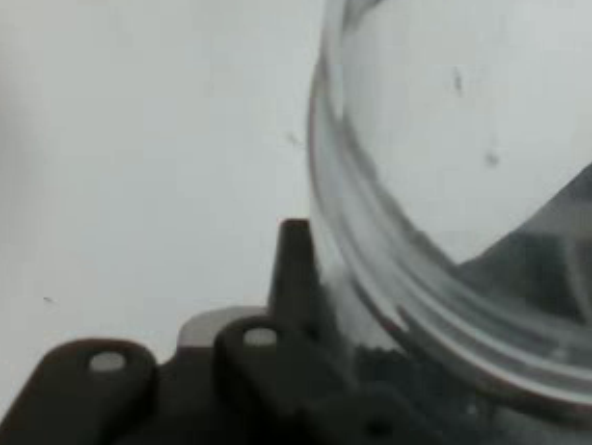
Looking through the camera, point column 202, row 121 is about 440 mm away.
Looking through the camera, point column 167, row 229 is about 429 mm away.
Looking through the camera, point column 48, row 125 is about 388 mm away.
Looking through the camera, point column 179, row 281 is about 436 mm away.
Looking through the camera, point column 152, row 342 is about 427 mm away.
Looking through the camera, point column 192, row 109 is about 436 mm away.
